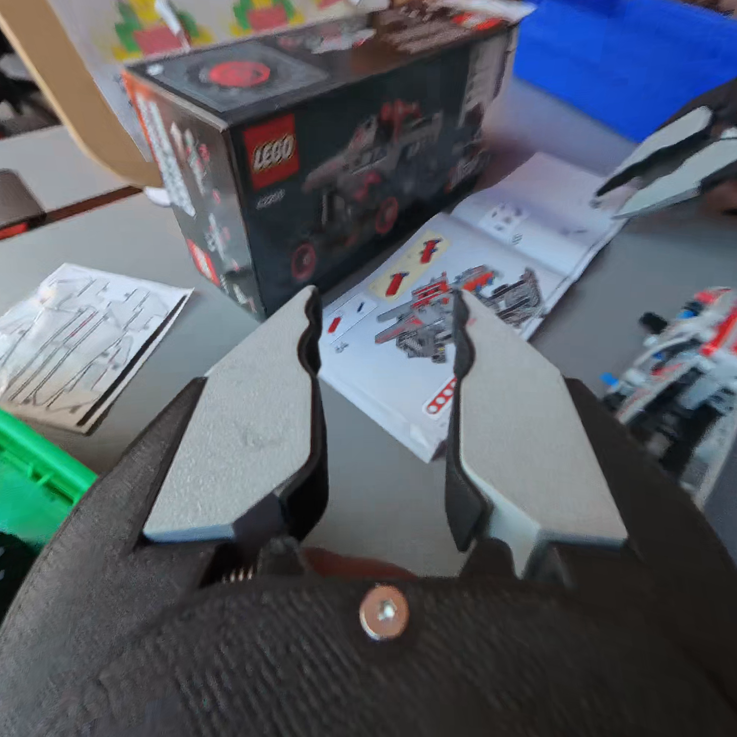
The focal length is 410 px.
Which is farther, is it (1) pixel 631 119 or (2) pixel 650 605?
(1) pixel 631 119

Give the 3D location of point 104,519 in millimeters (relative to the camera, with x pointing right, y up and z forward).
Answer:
(-41, -23, 69)

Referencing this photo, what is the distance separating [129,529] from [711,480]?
0.193 meters

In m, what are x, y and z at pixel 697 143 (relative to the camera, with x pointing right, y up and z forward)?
(0.286, 0.198, 0.318)

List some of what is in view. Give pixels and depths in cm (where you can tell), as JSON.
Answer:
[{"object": "open instruction booklet", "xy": [473, 284]}, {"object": "blue bin", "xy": [638, 56], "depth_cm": 41.5}, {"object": "sticker sheet", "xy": [68, 343], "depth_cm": 27.7}, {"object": "black set box", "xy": [324, 170], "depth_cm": 22.8}, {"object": "green tray", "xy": [0, 463]}]

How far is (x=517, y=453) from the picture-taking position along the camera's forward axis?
0.075 meters

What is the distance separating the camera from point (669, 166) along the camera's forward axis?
1.122 ft

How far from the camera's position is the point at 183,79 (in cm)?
19.8

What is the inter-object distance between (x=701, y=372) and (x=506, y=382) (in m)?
0.162

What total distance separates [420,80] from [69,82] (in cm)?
21.1

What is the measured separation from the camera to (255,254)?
0.761ft

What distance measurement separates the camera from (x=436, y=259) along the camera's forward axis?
1.049ft

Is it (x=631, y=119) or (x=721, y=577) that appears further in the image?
(x=631, y=119)

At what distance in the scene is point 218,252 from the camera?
0.262 metres

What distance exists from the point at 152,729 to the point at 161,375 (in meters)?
0.249

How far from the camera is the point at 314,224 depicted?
9.91 inches

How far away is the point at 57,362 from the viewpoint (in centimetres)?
26.9
